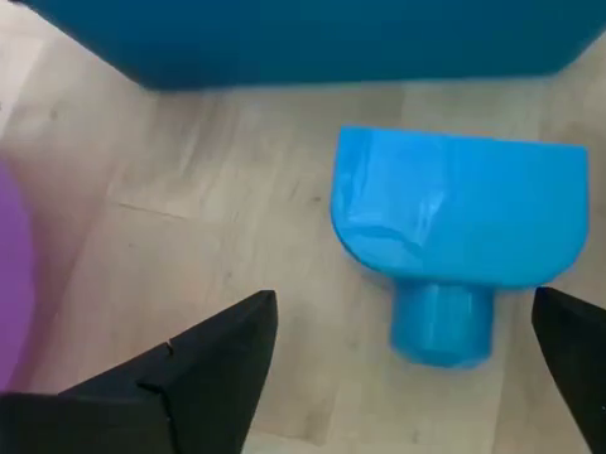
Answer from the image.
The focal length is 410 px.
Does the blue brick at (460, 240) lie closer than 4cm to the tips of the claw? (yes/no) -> Yes
